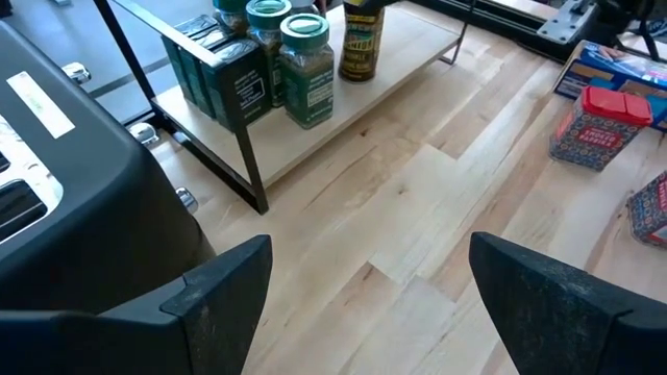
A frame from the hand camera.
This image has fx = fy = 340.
How far off is pixel (206,90) from whoever took this picture (mm)? Return JSON.
Answer:
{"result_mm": 354}
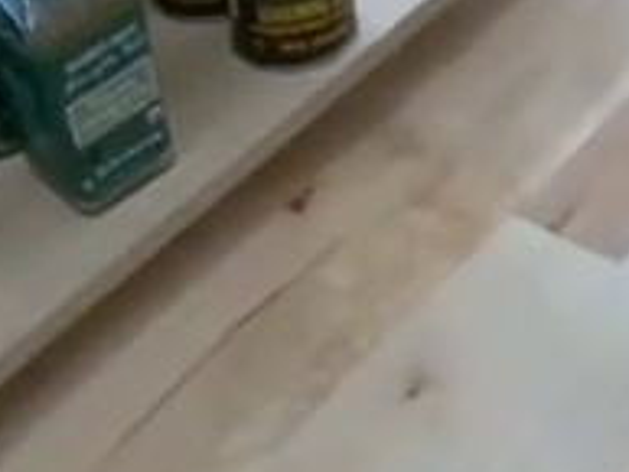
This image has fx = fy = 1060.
How far off is pixel (373,92) from whoever took this picture (mm)? Return JSON.
Answer:
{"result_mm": 478}
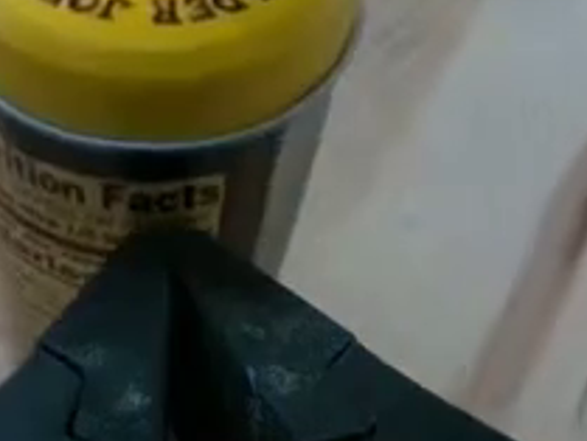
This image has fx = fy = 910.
How far off is pixel (498,23) from whoever took this picture (mm)? Return JSON.
Answer:
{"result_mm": 254}
